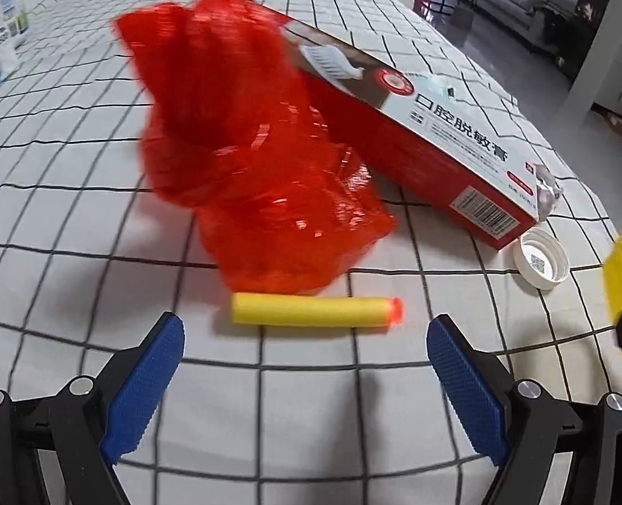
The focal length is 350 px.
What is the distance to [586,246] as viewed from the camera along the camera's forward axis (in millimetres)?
196

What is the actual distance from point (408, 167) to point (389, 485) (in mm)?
148

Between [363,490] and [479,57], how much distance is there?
337.5cm

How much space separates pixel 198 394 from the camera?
12.2cm

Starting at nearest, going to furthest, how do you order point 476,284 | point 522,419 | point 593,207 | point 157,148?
1. point 522,419
2. point 157,148
3. point 476,284
4. point 593,207

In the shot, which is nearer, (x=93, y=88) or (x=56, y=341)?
(x=56, y=341)

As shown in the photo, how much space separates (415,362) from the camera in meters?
0.140

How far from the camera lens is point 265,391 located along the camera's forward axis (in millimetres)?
127

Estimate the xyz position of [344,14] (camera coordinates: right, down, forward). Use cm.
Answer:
(5.1, -34.6, 41.5)

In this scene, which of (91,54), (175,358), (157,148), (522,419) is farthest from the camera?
(91,54)

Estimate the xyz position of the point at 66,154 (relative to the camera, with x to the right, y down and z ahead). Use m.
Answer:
(-0.171, -0.065, 0.189)

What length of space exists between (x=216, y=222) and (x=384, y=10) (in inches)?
21.60

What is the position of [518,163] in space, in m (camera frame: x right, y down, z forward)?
(0.124, -0.050, 0.173)

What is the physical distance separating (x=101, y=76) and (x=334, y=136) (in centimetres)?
25.1

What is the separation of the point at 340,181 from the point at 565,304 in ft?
0.517

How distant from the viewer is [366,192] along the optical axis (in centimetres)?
14.9

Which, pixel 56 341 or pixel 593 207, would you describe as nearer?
pixel 56 341

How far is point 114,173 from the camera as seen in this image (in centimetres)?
18.3

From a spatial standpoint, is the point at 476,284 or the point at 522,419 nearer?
the point at 522,419

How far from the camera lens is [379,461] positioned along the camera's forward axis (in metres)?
0.114

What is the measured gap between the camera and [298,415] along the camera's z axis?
0.403 ft

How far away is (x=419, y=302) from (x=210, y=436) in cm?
11.0

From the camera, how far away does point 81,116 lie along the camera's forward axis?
21.5 cm
